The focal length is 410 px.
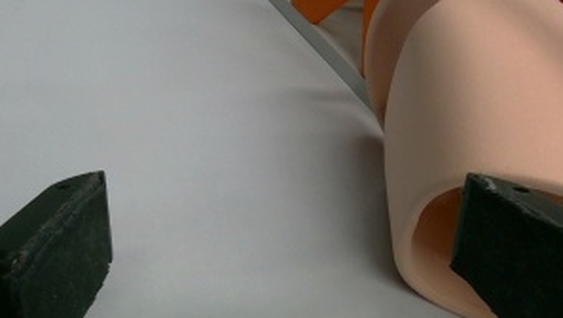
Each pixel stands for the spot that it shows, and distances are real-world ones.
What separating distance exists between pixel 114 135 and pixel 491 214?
0.504 feet

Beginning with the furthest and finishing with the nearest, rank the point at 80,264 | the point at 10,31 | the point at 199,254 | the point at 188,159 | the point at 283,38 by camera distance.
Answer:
1. the point at 283,38
2. the point at 10,31
3. the point at 188,159
4. the point at 199,254
5. the point at 80,264

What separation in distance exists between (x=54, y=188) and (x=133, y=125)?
0.377 ft

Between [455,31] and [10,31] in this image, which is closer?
[455,31]

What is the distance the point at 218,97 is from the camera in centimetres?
23.4

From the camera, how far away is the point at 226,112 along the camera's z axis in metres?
0.227

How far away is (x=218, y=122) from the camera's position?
217mm

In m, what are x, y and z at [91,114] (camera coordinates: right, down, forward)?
(-0.090, -0.021, 0.188)

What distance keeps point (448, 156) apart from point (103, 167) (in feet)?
0.431

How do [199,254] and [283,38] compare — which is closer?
[199,254]

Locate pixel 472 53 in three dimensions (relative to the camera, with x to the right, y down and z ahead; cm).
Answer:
(7.0, -3.9, 15.8)

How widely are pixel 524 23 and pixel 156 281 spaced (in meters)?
0.164

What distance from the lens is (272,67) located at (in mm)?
283

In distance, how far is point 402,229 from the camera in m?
0.154

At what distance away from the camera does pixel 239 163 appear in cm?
19.9

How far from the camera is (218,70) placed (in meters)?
0.256

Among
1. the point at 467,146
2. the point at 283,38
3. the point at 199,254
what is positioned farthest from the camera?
the point at 283,38

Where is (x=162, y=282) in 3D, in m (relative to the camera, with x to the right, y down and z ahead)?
(-0.042, 0.043, 0.139)

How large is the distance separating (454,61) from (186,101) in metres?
0.132

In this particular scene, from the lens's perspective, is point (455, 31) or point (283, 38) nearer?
point (455, 31)

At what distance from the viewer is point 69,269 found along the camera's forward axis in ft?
0.241

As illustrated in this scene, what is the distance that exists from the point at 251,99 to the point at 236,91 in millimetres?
10

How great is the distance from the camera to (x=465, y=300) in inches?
6.89
